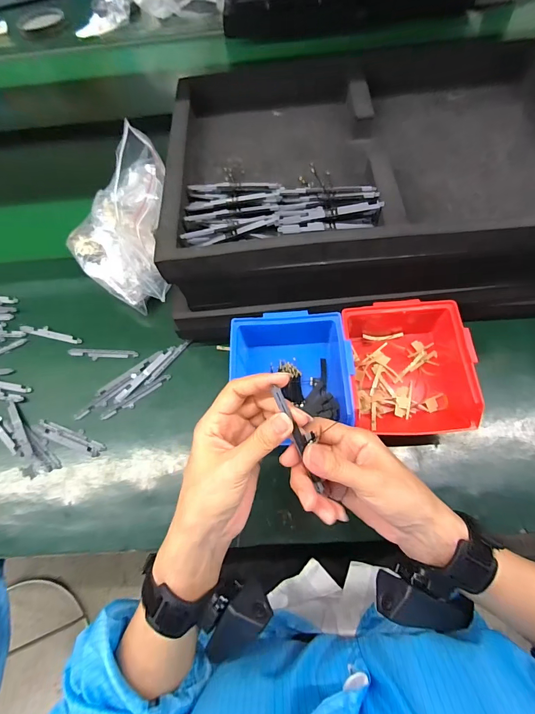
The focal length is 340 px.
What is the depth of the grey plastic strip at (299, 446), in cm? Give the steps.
Edge pixels: (275, 386), (322, 493)
Physical size ≈ 8.7 cm
Apparent size = √((322 − 275)² + (493 − 386)²) = 117 px
Depth = focal length × physical size ÷ apparent size = 340 × 8.7 ÷ 117 = 25.3 cm
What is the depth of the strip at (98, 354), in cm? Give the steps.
Edge pixels: (68, 353), (138, 356)
Physical size ≈ 9.3 cm
Apparent size = √((138 − 68)² + (356 − 353)²) = 70 px
Depth = focal length × physical size ÷ apparent size = 340 × 9.3 ÷ 70 = 45.2 cm
